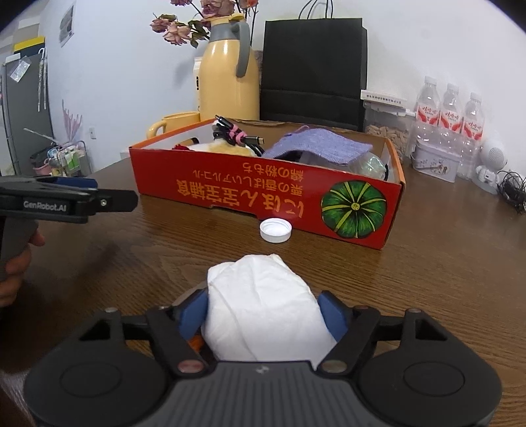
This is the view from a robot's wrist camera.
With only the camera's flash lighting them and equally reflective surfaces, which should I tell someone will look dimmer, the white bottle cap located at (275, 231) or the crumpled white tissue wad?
the white bottle cap
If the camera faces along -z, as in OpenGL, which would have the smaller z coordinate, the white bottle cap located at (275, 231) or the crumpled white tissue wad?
the white bottle cap
